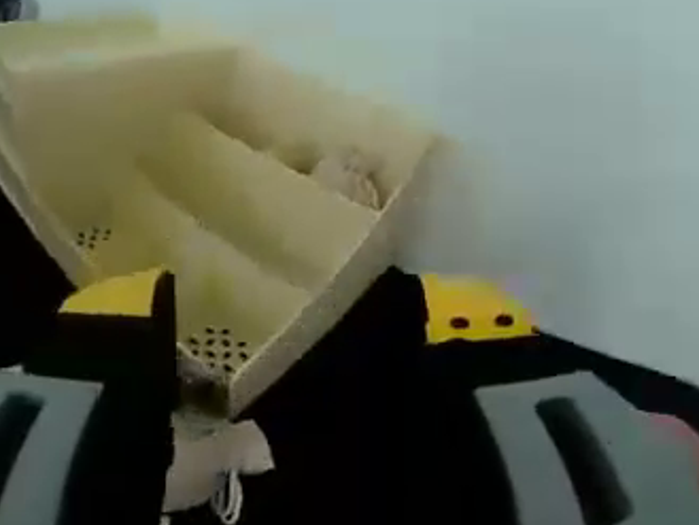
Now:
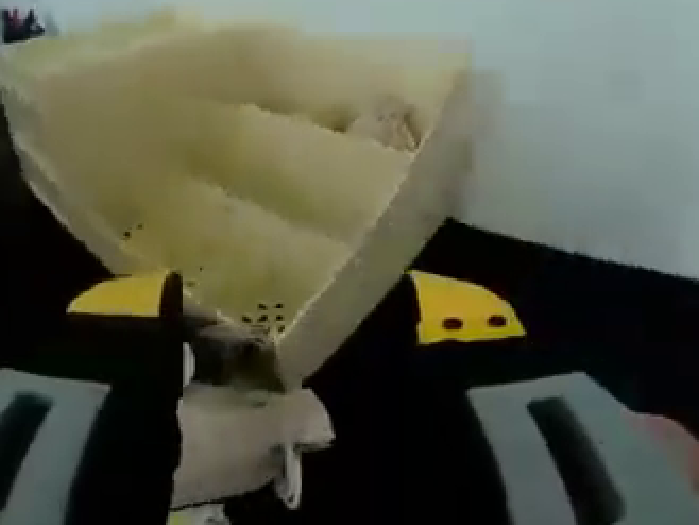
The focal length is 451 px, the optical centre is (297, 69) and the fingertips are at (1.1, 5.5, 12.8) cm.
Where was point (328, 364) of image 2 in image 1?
[259, 400]
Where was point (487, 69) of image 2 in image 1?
[452, 138]
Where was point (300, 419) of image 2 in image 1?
[243, 447]
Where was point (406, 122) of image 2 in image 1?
[371, 178]
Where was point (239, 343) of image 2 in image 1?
[203, 377]
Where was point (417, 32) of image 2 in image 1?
[396, 92]
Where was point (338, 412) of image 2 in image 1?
[275, 444]
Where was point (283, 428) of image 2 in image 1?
[230, 453]
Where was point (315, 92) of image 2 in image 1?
[283, 125]
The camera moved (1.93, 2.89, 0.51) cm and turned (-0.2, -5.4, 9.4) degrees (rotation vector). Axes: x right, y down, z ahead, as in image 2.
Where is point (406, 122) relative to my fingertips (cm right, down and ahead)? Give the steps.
Match in image 1: (371, 178)
Lens distortion: small
Corrected for the turn = (371, 178) rotated by (0.2, 5.4, -9.4) degrees = (432, 161)
Parallax in y = 161 - 122 = 39 px
Pixels from centre = 161 - 69 = 92 px
Depth = (focal length * move down - pixels from centre * move ahead) / parallax = (451 * 2.89 - 92 * 0.51) / 39 = (1303.39 - 46.92) / 39 = 1256.47 / 39 = 32.2 cm
Right of the camera: about 8.0 cm
Down from the camera: about 3.9 cm
From the fingertips = (right, down, depth) - fingertips = (8.0, 3.9, 32.2) - (1.1, 5.5, 12.8) = (6.9, -1.6, 19.4) cm
Between the fingers? no
